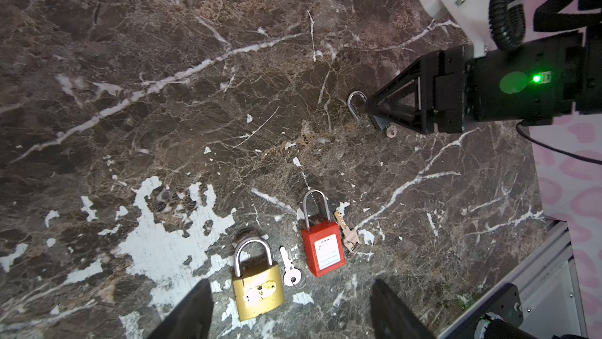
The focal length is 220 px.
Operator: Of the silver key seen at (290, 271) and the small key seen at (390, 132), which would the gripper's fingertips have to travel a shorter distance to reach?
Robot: silver key
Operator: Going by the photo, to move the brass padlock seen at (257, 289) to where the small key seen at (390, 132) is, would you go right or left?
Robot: right
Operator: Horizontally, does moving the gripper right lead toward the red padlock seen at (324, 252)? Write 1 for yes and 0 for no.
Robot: 1
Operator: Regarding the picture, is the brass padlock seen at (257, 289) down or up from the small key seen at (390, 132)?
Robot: down
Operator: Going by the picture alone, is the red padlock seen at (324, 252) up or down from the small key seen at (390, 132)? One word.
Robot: down
